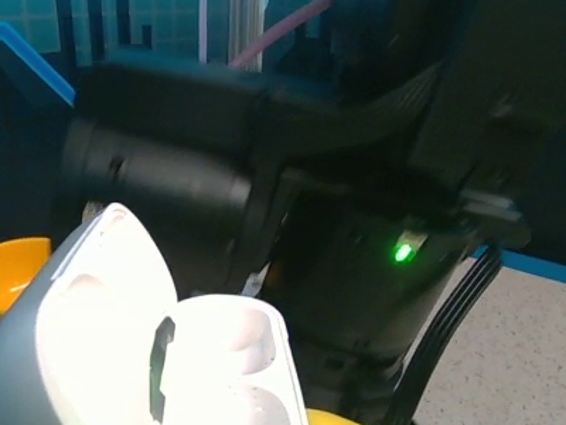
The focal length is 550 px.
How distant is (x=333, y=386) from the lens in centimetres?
18.0

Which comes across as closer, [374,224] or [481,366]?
[374,224]

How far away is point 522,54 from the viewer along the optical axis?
0.417 ft

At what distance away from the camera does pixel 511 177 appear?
0.141 meters

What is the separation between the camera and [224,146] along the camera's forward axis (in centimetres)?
15.0

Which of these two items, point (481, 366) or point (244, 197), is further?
point (481, 366)

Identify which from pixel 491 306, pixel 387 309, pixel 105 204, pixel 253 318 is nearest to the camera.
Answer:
pixel 253 318

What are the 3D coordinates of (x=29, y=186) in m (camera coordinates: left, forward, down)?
(0.283, 0.587, -0.030)

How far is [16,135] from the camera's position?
0.561 metres

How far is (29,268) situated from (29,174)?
155 mm

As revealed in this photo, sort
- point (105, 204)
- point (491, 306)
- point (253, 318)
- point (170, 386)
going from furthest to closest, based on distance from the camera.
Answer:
point (491, 306), point (105, 204), point (253, 318), point (170, 386)

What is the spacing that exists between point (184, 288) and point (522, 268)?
2.059ft

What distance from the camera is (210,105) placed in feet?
0.481

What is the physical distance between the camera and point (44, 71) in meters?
0.575

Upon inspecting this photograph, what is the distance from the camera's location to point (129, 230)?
89 millimetres

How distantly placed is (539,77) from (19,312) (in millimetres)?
119

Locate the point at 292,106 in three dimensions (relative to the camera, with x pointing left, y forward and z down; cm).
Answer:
(-0.2, 14.4, -2.7)

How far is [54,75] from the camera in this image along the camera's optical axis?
23.09 inches

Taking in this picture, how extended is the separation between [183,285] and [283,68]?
2.334 feet

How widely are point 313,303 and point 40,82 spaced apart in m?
0.514

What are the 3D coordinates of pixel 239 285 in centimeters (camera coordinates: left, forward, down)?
(1.3, 15.9, 2.1)

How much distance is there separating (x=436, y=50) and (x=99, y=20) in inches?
22.83
